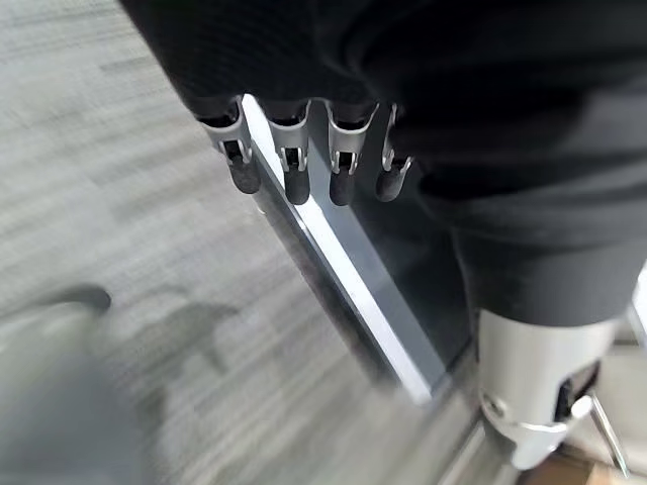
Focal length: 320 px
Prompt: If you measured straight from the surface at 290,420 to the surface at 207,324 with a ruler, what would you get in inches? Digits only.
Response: 9.1

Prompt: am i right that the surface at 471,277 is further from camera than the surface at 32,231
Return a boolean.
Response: false

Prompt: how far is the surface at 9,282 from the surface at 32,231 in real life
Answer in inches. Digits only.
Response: 3.0

